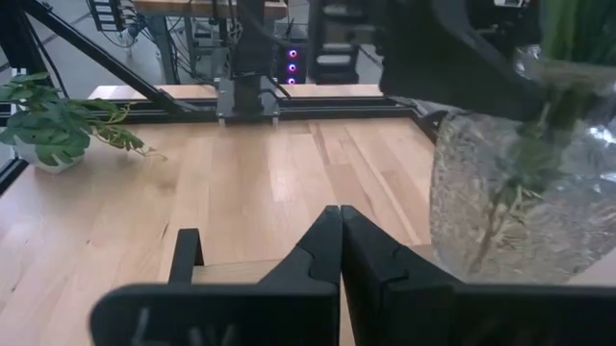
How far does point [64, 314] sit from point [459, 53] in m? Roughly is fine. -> 0.40 m.
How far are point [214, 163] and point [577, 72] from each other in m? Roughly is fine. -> 0.48 m.
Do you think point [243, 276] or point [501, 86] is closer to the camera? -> Point [501, 86].
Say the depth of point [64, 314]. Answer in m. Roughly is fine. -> 0.31 m.
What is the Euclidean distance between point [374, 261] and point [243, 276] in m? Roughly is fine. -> 0.14 m.
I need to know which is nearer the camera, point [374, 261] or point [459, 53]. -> Point [374, 261].
